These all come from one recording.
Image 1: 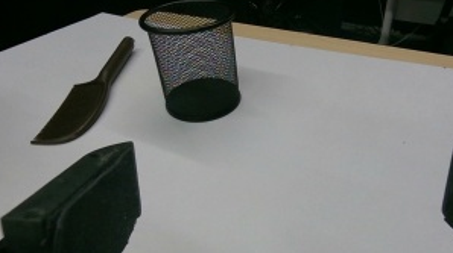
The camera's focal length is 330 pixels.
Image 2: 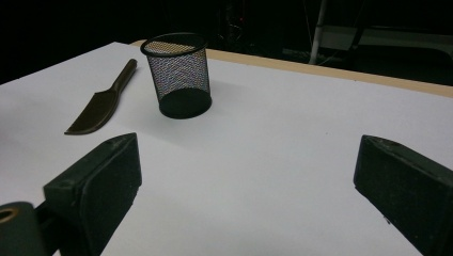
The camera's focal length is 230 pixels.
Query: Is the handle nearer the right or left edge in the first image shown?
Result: left
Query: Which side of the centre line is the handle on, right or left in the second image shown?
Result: left
